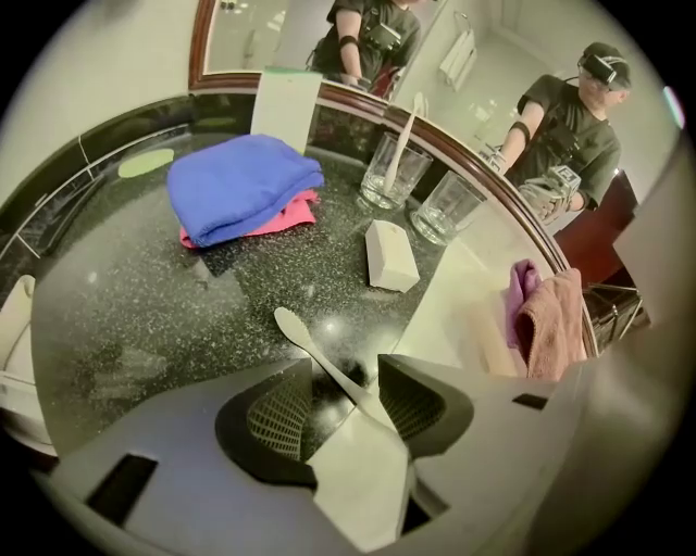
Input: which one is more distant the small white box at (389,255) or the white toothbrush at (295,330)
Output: The small white box
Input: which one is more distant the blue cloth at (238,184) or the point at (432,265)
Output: The point at (432,265)
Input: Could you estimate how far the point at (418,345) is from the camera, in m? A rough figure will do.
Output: 0.14 meters
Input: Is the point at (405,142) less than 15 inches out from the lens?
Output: Yes
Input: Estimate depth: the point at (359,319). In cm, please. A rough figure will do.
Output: 13 centimeters
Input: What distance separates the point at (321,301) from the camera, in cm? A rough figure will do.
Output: 13 centimeters
